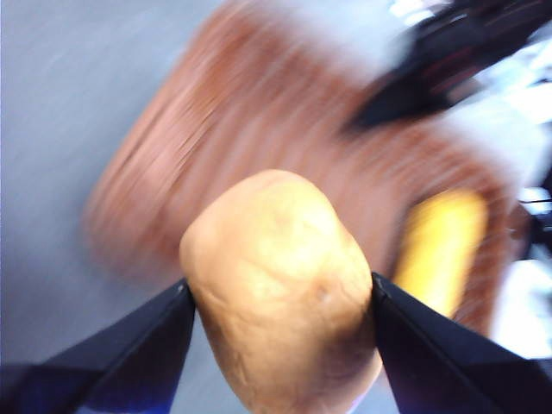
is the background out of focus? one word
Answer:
Yes
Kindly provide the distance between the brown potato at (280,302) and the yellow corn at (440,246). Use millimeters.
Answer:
271
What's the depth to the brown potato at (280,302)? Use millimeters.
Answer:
104
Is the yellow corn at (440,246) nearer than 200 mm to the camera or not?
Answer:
No.
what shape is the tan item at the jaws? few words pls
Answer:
rounded, slightly lumpy oval
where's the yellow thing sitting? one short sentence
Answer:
The yellow thing is in the brown basket.
